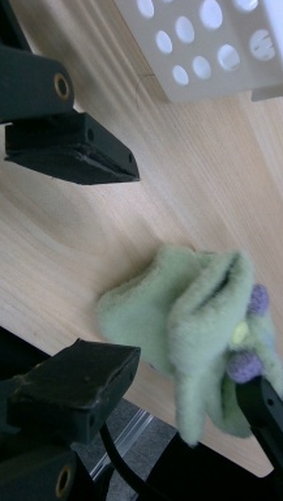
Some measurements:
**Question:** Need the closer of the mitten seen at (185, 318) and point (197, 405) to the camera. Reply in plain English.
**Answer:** It looks like the mitten seen at (185, 318) is nearer.

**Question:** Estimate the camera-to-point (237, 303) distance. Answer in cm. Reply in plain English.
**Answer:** Estimated at 13.0 centimeters.

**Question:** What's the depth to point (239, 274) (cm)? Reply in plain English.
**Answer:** Looks like 13.5 centimeters.

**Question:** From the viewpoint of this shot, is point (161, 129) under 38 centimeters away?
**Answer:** yes

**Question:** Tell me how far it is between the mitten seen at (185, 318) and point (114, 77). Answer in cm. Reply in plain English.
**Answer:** It comes to 11.8 centimeters.

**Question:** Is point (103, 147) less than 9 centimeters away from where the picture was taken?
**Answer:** yes

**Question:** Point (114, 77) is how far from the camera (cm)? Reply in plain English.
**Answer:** Somewhere near 13.4 centimeters.

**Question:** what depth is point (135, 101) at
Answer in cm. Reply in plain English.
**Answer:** The camera is 14.3 centimeters from point (135, 101).

